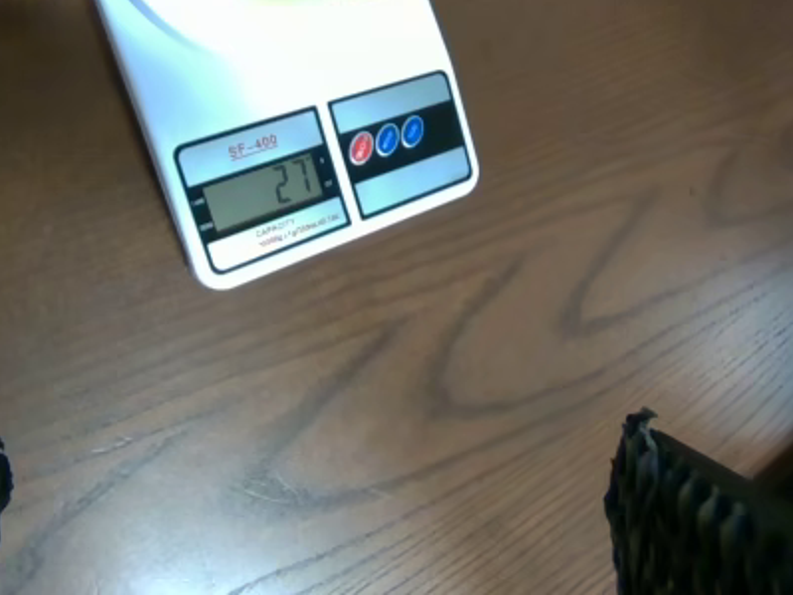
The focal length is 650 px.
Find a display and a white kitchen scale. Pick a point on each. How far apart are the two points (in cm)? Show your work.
Display: pixel (279, 186), depth ≈ 27.9 cm
White kitchen scale: pixel (297, 100), depth ≈ 28.2 cm
Gap in the image plane ≈ 3.8 cm
Depth gap = 28.2 − 27.9 = 0.3 cm
Distance = √(gap in the image plane² + depth gap²) = √(3.8² + 0.3²) = 3.8 cm
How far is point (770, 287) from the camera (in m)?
0.42
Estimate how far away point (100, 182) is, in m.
0.27
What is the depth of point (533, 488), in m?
0.34
